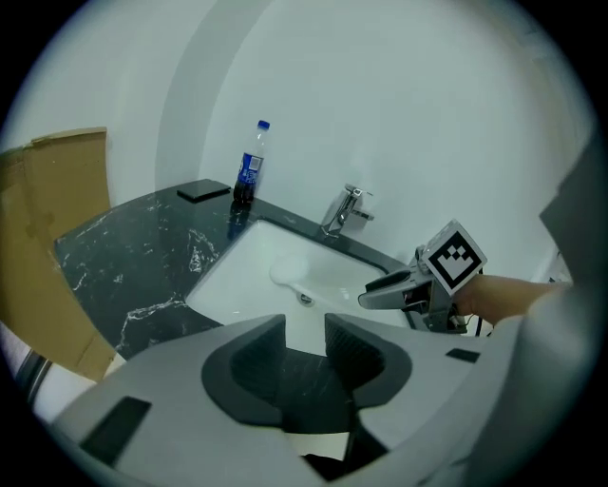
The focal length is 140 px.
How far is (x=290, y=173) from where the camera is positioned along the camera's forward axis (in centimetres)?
46.8

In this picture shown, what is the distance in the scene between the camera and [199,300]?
0.19 meters

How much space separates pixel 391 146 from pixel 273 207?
1.545ft

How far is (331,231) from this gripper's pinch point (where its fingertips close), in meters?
0.40

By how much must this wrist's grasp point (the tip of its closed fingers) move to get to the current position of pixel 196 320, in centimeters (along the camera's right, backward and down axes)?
(-16.1, -4.8, 5.4)

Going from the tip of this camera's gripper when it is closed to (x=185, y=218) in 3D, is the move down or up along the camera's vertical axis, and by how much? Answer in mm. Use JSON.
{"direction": "up", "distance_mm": 115}

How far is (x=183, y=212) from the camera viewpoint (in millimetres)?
299

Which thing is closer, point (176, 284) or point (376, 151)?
point (176, 284)

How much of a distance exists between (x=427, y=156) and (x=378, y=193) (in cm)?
24.3

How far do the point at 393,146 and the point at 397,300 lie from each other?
1.603ft

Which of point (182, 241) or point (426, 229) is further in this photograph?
point (426, 229)

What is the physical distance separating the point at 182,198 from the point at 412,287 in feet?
1.93

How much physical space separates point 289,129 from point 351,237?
0.45 meters

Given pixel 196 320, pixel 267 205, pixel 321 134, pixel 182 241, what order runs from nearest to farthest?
pixel 196 320, pixel 182 241, pixel 321 134, pixel 267 205

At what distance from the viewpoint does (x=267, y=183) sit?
491 millimetres

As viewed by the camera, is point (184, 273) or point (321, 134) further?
point (321, 134)

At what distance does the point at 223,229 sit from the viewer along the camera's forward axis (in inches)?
12.50

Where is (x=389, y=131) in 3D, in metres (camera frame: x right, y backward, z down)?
(0.282, -0.365, -0.374)

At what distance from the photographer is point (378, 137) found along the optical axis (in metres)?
0.38

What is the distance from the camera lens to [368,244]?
0.57 meters

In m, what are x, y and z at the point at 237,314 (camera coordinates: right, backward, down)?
(-0.109, -0.202, 0.112)

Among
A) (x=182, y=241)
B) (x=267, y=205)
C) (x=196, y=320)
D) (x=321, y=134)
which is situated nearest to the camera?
(x=196, y=320)

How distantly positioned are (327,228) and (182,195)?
0.48 m

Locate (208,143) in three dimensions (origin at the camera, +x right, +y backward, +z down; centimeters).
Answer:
(-36.8, -41.8, -38.3)

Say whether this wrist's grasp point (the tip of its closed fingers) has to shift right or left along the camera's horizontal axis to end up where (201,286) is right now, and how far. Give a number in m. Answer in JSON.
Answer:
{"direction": "left", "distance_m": 0.181}

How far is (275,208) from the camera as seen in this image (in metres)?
0.50

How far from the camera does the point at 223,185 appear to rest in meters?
0.48
